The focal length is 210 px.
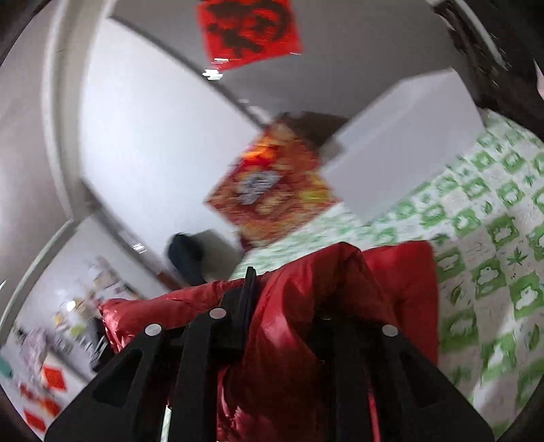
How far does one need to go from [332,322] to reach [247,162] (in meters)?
0.520

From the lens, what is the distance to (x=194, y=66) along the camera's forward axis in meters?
0.564

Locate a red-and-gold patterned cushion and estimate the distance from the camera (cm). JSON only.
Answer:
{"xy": [272, 194], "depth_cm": 58.2}

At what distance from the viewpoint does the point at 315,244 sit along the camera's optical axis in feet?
1.679

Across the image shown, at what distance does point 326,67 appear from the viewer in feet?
1.522

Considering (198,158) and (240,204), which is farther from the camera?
(198,158)

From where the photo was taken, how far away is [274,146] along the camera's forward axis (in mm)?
494

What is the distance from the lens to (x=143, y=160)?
94.0cm

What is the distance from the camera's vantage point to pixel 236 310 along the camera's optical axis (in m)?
0.079

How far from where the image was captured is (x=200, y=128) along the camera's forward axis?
716mm

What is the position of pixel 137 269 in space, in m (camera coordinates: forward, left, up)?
(2.248, 1.719, -0.591)

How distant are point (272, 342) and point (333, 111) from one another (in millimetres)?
645

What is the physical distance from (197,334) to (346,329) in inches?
2.01

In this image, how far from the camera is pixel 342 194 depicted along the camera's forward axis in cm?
33.1

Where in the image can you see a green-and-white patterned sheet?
(493, 255)

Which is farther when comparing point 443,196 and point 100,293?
point 100,293

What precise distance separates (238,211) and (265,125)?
0.307 meters

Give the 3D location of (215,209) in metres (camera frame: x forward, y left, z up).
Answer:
(0.684, 0.188, 0.044)
